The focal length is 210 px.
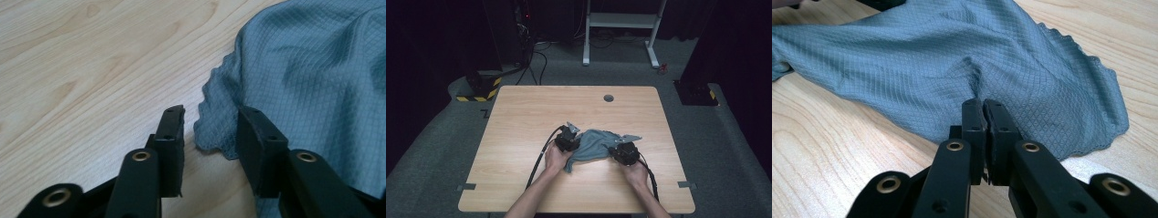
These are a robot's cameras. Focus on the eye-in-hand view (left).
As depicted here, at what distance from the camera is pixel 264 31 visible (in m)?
0.114

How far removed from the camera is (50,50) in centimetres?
15.1

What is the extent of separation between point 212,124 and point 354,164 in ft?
0.195

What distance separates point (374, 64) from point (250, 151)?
84 mm

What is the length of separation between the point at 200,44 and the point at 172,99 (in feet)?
0.148

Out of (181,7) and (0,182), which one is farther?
(181,7)

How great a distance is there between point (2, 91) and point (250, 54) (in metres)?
0.162

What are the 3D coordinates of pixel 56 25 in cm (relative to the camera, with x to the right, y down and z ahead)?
(-10.8, -6.6, 16.3)

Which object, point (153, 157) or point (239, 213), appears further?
point (239, 213)

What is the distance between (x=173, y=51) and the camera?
14.2 cm

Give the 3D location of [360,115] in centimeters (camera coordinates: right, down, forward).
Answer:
(7.4, 0.3, 9.3)

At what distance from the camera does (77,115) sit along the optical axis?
0.126 metres

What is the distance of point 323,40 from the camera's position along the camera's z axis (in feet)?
0.380

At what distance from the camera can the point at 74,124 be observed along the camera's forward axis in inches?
4.85

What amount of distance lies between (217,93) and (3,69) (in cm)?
15.4

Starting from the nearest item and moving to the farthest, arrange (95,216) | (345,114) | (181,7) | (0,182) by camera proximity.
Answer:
1. (95,216)
2. (345,114)
3. (0,182)
4. (181,7)

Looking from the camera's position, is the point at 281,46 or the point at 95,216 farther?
the point at 281,46

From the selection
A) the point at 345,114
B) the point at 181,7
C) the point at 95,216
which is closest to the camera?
the point at 95,216

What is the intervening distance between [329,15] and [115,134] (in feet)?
0.457

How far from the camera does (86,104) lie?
129mm

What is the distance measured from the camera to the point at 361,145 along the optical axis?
0.084 meters

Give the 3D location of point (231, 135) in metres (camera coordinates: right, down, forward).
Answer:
(0.019, 0.013, 0.102)

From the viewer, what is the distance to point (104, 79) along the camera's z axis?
0.446 ft
